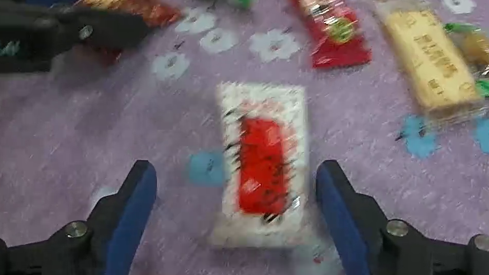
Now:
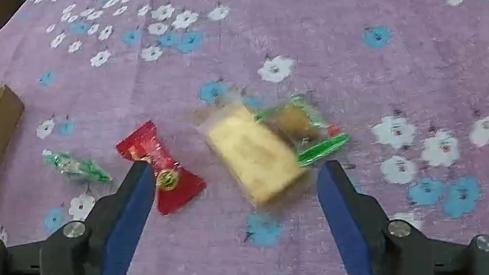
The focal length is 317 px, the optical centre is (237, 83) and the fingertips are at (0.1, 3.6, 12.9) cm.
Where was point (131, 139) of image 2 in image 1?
out of view
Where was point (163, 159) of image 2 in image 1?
[342, 7]
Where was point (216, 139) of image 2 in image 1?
[396, 23]
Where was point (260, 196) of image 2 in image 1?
[434, 98]
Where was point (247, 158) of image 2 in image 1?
[427, 56]
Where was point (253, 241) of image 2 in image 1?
[405, 144]
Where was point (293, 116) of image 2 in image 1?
[479, 43]
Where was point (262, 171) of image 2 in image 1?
[441, 76]
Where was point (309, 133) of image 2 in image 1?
out of view
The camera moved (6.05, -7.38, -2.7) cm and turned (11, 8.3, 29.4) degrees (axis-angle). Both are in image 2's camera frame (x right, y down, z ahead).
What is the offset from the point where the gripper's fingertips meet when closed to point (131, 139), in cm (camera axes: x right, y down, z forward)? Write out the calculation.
Match in image 1: out of view, so can't triangulate
Estimated depth ≈ 21.6 cm
Right of the camera ≈ -7.6 cm
Down from the camera ≈ 4.0 cm
From the fingertips = (right, down, depth) − fingertips = (-7.6, 4.0, 21.6) − (0.1, 3.6, 12.9) = (-7.7, 0.4, 8.7) cm
Would closing now pinch that exact spot? no
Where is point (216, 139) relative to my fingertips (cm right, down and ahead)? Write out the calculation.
Match in image 1: (396, 23)
Lens distortion: too large to triangulate
Estimated depth ≈ 20.4 cm
Right of the camera = (x − centre x) × depth / focal length = (216 − 237) × 20.4 / 317 = -1.4 cm
Down from the camera = (y − centre y) × depth / focal length = (139 − 83) × 20.4 / 317 = 3.6 cm
From the fingertips = (right, down, depth) − fingertips = (-1.4, 3.6, 20.4) − (0.1, 3.6, 12.9) = (-1.5, 0.0, 7.5) cm
Would closing now pinch that exact spot? no
